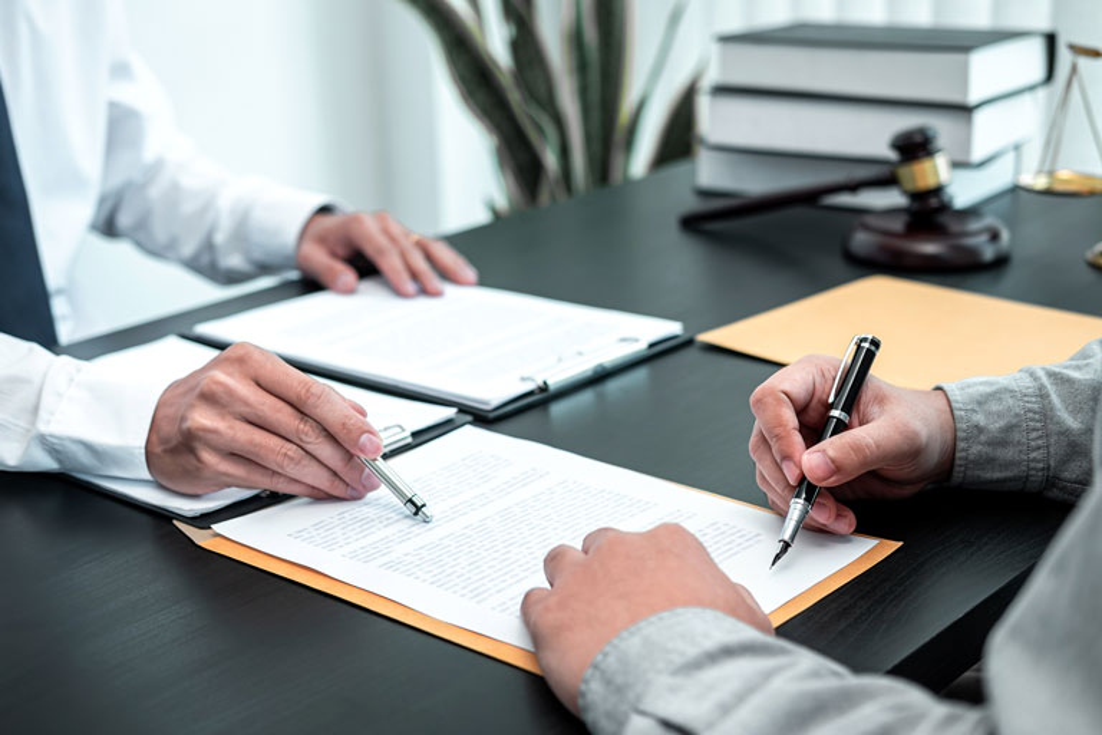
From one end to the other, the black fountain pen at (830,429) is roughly 13.5 cm.
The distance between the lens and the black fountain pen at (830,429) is 98.4 cm.
